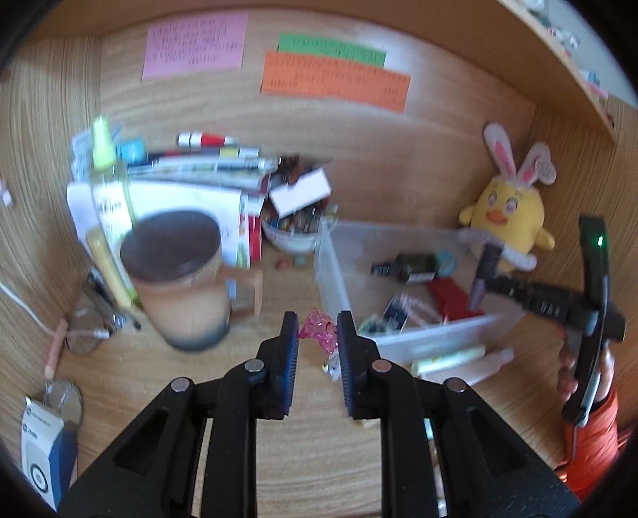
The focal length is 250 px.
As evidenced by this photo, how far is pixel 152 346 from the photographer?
0.207 m

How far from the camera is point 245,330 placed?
0.249 meters

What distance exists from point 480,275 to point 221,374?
296mm

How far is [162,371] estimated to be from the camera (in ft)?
0.623

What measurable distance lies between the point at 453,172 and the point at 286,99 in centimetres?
32.2

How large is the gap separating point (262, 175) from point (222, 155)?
6.5cm

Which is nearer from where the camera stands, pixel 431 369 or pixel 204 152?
pixel 431 369

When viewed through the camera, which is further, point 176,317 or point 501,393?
point 501,393

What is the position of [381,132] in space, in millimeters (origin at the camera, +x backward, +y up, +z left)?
(-332, 193, -95)

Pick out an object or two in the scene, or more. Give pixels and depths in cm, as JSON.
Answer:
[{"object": "pink trinket", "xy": [319, 329], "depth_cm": 13.1}, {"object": "tabletop", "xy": [319, 458], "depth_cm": 15.6}]

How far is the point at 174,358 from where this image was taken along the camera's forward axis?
20.5 centimetres

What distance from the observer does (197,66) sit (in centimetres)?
22.0

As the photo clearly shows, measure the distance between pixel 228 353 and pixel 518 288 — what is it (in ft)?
0.999

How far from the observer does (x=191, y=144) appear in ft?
0.913

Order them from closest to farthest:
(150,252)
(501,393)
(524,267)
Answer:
(150,252) → (501,393) → (524,267)

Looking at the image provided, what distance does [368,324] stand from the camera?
0.254m

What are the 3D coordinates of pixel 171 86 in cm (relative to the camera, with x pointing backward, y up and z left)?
(-22.9, 23.6, 20.3)

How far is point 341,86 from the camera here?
0.278 meters
